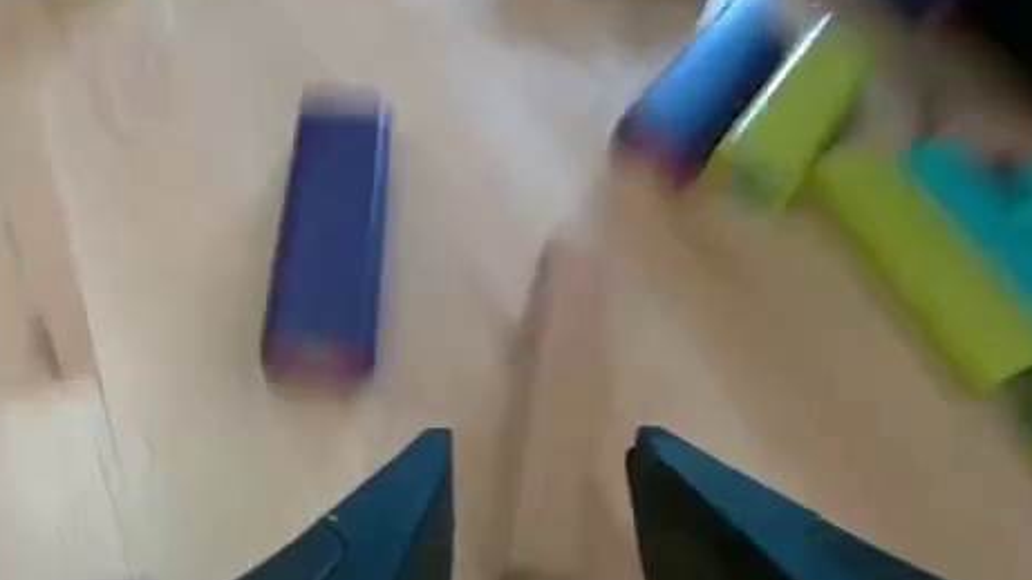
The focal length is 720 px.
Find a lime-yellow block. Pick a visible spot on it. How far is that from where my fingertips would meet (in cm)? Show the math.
Where the fingertips would meet: at (549, 463), depth ≈ 10.9 cm
Lime-yellow block: at (997, 339), depth ≈ 18.4 cm
Forward = object depth − fingertip depth = 18.4 − 10.9 = 7.5 cm
Right of the fingertips ≈ 12.2 cm
Down from the fingertips ≈ -1.9 cm
Straight-line distance = √(forward² + right² + down²) = √(7.5² + 12.2² + (-1.9)²) = 14.4 cm
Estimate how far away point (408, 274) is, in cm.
18.6
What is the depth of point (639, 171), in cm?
21.5
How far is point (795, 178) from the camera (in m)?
0.207
